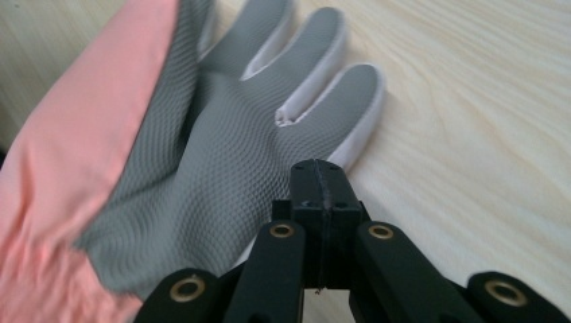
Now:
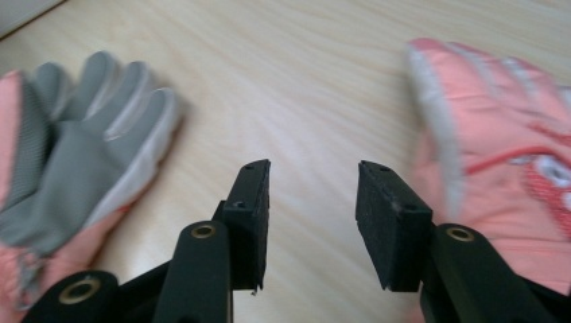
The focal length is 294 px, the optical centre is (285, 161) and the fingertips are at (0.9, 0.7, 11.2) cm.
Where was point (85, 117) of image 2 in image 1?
[244, 75]
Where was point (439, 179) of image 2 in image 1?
out of view
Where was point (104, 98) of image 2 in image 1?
[271, 54]
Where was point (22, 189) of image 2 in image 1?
[146, 171]
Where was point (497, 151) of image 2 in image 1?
out of view
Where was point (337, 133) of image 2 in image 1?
out of view
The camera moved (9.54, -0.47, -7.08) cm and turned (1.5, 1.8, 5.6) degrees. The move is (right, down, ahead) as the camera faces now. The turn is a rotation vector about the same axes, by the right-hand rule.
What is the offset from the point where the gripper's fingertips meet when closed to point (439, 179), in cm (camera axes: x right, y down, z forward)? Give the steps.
In image 1: out of view, so can't triangulate
Depth by eye ≈ 14.6 cm
Right of the camera = (x - centre x) × depth / focal length = (439 - 285) × 14.6 / 294 = 7.6 cm
Down from the camera = (y - centre y) × depth / focal length = (179 - 161) × 14.6 / 294 = 0.9 cm
From the fingertips = (right, down, depth) - fingertips = (7.6, 0.9, 14.6) - (0.9, 0.7, 11.2) = (6.7, 0.2, 3.4) cm
If I closed now, would that point be between the fingertips? no
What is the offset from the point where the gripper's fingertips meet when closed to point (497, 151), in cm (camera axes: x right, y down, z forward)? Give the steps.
In image 1: out of view, so can't triangulate
Depth by eye ≈ 13.2 cm
Right of the camera ≈ 9.7 cm
Down from the camera ≈ -0.4 cm
From the fingertips = (right, down, depth) - fingertips = (9.7, -0.4, 13.2) - (0.9, 0.7, 11.2) = (8.8, -1.1, 2.0) cm
If I closed now, would that point be between the fingertips? no
